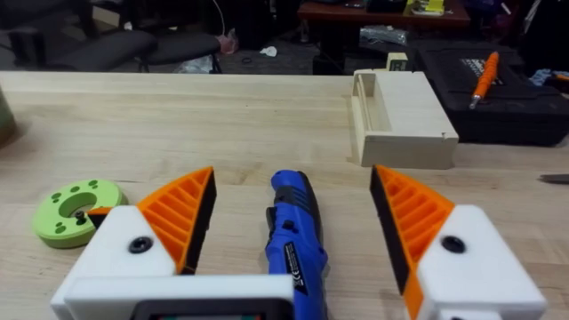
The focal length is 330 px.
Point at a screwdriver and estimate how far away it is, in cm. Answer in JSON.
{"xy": [295, 233], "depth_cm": 29.9}
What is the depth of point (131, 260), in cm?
11.1
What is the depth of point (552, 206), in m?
0.37
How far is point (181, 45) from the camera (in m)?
2.00
